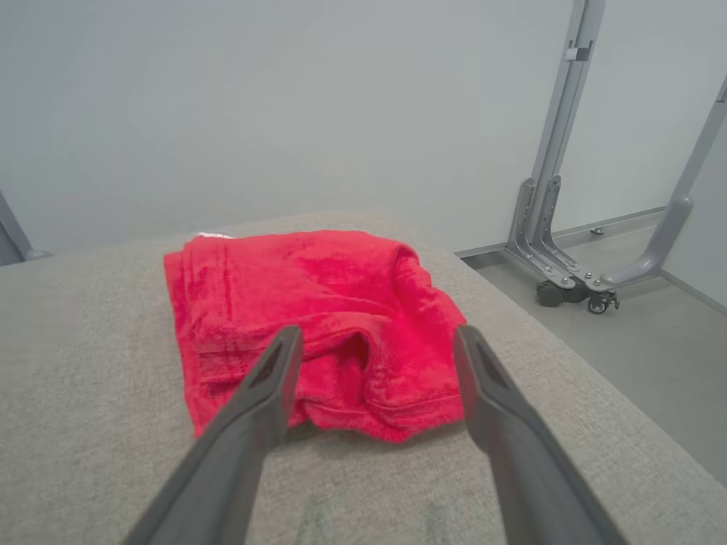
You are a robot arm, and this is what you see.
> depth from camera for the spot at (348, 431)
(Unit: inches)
6.5 inches.
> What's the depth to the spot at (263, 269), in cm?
19.8 centimetres.
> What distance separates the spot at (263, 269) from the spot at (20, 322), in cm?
16.9 centimetres.
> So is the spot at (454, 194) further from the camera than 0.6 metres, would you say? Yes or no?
Yes.
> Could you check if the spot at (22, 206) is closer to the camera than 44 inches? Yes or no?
Yes.
